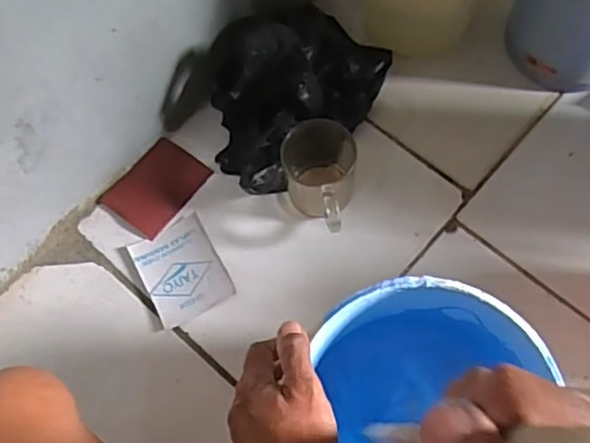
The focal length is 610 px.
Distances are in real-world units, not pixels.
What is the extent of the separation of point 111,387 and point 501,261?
39.6 cm

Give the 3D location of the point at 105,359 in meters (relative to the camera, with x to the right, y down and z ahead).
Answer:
(-0.183, 0.134, 0.591)

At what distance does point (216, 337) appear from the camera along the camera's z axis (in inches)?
23.47

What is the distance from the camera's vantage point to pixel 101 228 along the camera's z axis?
2.104ft

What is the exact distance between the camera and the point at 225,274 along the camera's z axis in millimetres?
613

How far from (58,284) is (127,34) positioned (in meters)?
0.258

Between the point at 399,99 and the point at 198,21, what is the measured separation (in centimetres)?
22.8

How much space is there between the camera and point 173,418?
57.2 centimetres

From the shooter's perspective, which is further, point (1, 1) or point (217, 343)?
point (217, 343)

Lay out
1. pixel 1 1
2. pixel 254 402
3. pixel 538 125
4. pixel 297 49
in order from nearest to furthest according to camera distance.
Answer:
pixel 254 402, pixel 1 1, pixel 297 49, pixel 538 125

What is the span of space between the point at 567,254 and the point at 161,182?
421mm

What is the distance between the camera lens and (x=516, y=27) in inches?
25.86

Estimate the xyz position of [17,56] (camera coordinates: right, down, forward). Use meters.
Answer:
(-0.217, -0.129, 0.485)

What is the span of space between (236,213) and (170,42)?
180 millimetres

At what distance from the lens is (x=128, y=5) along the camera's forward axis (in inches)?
21.22

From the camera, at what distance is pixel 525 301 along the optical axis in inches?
22.90

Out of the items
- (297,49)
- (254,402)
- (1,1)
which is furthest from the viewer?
(297,49)

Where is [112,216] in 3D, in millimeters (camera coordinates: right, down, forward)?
(-191, -5, 645)

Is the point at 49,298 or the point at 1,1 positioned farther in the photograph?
the point at 49,298

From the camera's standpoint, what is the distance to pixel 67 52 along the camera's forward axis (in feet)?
1.708

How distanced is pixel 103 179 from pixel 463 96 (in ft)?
1.310

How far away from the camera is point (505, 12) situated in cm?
67.0

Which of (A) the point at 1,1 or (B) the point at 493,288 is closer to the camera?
(A) the point at 1,1
